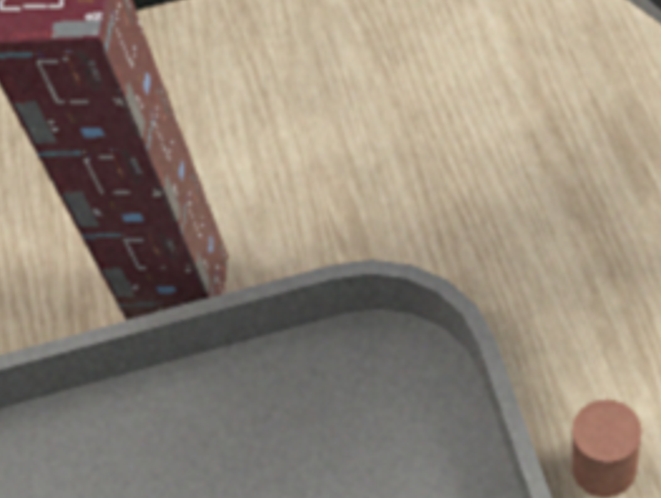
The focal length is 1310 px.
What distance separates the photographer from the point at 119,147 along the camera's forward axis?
514 mm

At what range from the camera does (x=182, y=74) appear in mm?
713

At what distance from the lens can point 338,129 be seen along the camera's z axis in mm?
677

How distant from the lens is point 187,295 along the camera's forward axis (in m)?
0.600

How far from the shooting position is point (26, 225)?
0.670 meters

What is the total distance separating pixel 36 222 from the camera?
26.38 inches

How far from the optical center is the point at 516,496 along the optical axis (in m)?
0.545

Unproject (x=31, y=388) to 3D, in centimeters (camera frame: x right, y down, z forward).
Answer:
(-13.3, 6.3, 60.1)

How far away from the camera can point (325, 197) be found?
65.3 centimetres

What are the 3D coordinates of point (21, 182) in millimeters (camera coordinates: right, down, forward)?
(-156, -33, 686)

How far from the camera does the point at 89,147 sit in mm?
515
